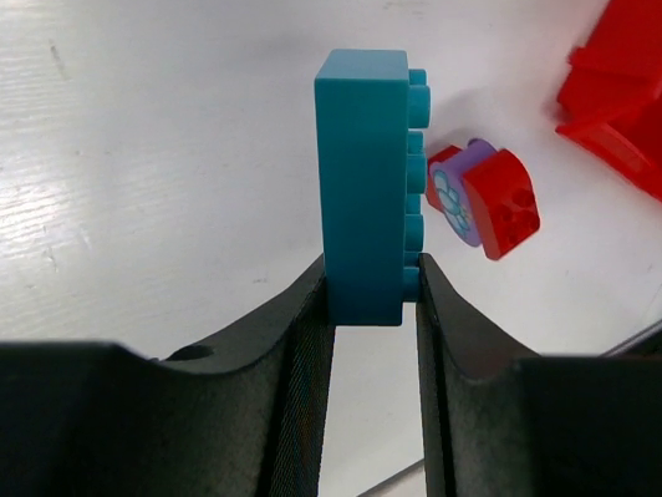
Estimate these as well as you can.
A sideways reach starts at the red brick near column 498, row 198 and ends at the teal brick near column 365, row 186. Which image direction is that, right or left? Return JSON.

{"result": "left"}

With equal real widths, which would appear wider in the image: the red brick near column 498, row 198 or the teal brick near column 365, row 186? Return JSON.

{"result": "the teal brick"}

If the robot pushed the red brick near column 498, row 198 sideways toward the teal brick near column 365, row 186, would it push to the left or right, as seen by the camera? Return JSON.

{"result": "left"}

